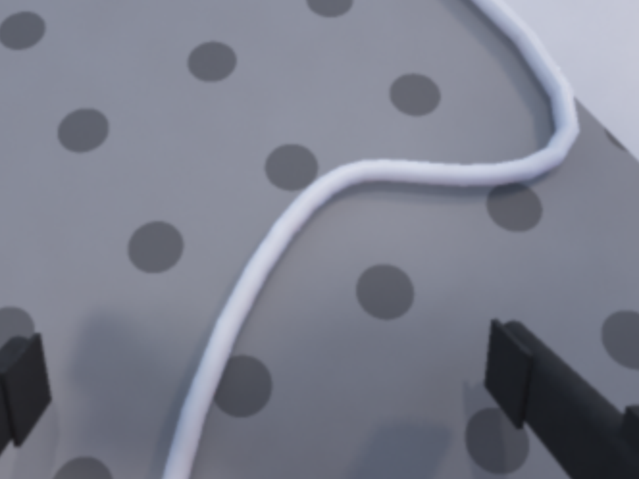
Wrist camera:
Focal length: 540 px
quick check: the point at x=76, y=60 left or right of the tool tip
=> left
which direction should the robot hand go, and how much, to face the point at x=393, y=185 straight on
(in centimeters) Roughly is fine.
=> right: 4, up: 3
What's the approach-axis offset to the point at x=393, y=185 from the fingertips (centimeters)? Roughly is fine.
=> 4
